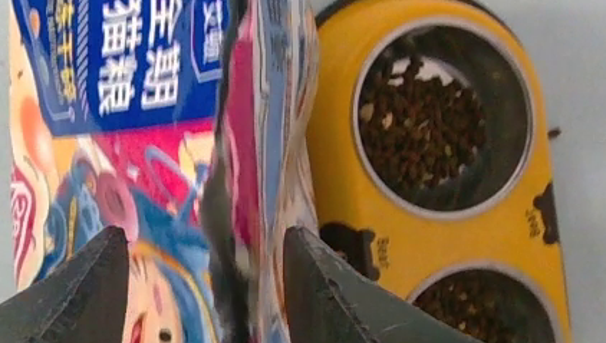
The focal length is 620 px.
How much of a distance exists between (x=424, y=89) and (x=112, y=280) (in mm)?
385

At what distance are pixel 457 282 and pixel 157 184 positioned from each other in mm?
327

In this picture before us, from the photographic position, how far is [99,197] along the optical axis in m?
0.235

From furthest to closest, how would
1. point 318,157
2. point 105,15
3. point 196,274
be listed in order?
point 318,157 → point 105,15 → point 196,274

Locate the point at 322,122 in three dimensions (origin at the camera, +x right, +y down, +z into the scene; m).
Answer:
(0.011, -0.033, 0.426)

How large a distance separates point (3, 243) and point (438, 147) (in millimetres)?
315

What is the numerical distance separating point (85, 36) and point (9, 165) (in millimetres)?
207

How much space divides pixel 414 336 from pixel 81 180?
19.5 centimetres

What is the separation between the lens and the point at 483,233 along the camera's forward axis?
45.2 cm

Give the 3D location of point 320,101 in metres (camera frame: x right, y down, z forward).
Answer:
(0.010, -0.048, 0.429)

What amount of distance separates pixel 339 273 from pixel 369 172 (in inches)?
12.35

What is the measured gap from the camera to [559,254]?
18.64 inches

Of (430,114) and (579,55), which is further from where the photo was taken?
(579,55)

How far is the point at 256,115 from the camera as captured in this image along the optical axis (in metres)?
0.159

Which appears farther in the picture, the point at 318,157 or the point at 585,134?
the point at 585,134

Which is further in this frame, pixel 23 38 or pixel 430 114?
pixel 430 114

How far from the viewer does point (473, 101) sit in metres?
0.489

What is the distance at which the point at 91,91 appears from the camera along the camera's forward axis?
0.219 metres

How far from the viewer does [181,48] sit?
7.44 inches

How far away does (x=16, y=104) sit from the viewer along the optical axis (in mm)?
292

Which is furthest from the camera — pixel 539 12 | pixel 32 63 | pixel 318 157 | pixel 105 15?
pixel 539 12

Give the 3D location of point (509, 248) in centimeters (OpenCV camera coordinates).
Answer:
(14.1, 5.4, 45.9)

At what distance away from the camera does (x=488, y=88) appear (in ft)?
1.584
